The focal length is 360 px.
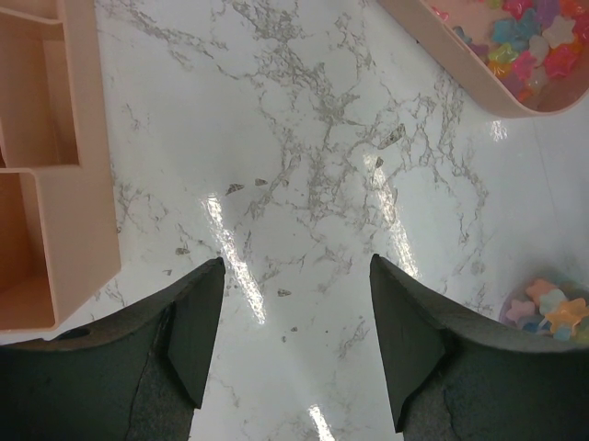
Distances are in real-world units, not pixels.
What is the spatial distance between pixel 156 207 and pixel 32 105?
0.315 feet

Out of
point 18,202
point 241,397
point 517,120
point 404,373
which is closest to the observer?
point 404,373

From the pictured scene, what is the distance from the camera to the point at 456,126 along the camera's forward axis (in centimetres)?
27.9

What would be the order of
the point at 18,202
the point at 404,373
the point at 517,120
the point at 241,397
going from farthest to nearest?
the point at 241,397
the point at 517,120
the point at 18,202
the point at 404,373

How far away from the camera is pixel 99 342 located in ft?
0.21

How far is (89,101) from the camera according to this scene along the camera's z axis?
22.6 centimetres

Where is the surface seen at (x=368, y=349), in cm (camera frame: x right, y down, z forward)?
(5.9, 11.0, 30.9)

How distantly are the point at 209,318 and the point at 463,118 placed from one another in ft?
0.82

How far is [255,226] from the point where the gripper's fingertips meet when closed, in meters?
0.13

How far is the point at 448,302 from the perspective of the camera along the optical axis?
96mm

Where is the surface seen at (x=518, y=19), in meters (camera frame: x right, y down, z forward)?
(0.158, -0.147, 0.258)

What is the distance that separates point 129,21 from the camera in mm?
240

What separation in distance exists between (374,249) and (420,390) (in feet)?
0.68

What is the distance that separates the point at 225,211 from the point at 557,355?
0.811 feet

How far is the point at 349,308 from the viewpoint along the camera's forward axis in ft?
0.98

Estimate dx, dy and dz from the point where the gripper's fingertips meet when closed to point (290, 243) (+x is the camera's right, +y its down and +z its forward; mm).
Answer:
(-6, -2, 134)

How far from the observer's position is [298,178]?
27.4cm

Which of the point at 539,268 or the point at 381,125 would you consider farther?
the point at 539,268

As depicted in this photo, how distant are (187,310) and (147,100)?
20.1 cm

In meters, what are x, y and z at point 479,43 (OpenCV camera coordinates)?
(0.132, -0.131, 0.262)

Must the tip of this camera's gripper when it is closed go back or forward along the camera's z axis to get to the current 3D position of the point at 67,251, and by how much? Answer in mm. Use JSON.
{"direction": "forward", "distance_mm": 46}

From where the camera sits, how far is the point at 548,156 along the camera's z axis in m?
0.29

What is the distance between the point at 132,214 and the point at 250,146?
0.330 feet

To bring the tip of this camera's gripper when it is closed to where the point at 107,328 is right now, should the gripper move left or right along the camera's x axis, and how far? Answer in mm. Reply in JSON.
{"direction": "left", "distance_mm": 40}

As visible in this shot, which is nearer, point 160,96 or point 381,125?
point 160,96

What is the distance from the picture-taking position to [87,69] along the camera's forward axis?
22.4 cm

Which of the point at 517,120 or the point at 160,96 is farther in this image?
the point at 517,120
